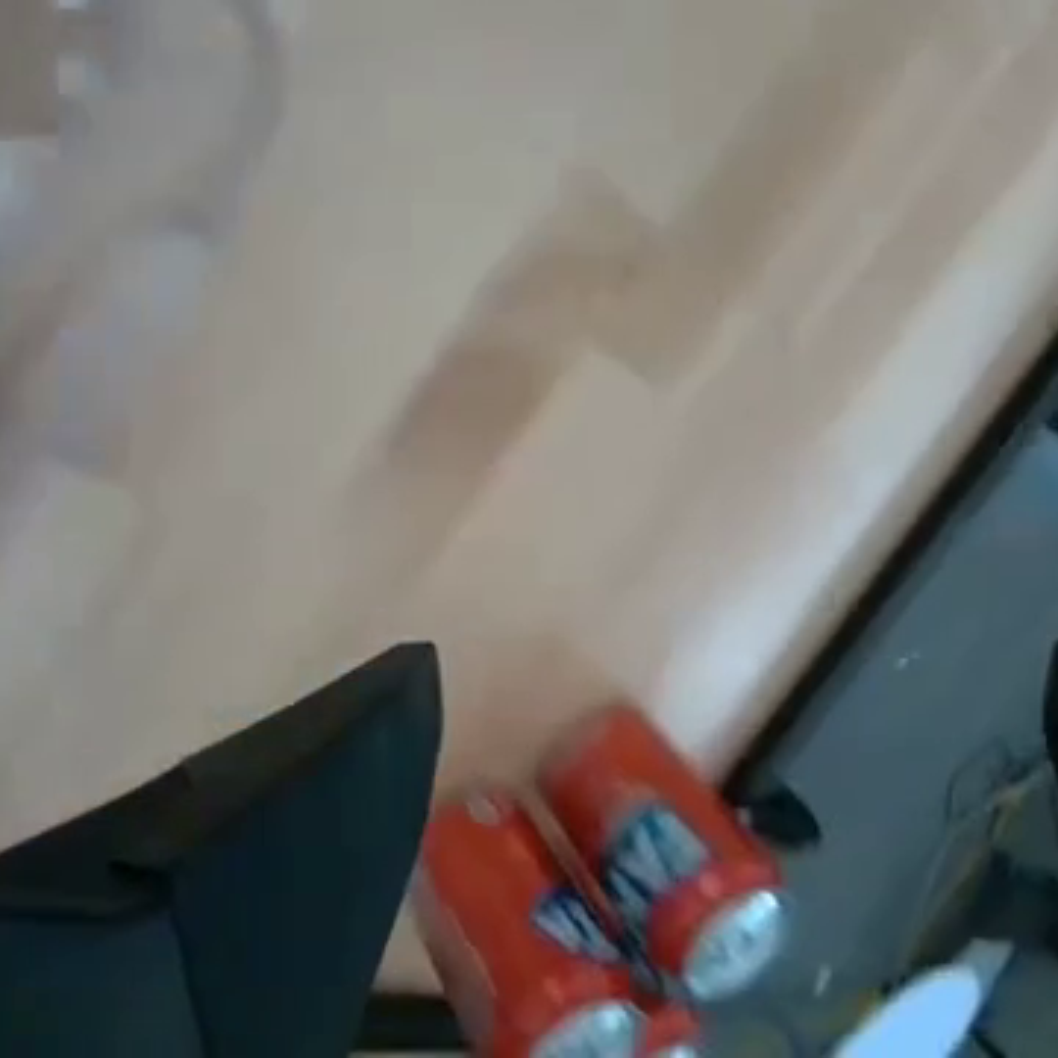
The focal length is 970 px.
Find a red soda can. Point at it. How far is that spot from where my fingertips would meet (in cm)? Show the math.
Where the fingertips would meet: pixel (749, 694), depth ≈ 10.9 cm
Red soda can: pixel (530, 965), depth ≈ 36.9 cm
Forward = object depth - fingertip depth = 36.9 - 10.9 = 26.0 cm
Right of the fingertips ≈ -5.9 cm
Down from the fingertips ≈ 14.9 cm
Straight-line distance = √(forward² + right² + down²) = √(26.0² + (-5.9)² + 14.9²) = 30.5 cm
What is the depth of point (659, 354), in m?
0.393
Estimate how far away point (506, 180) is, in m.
0.325
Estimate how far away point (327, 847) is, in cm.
7.6
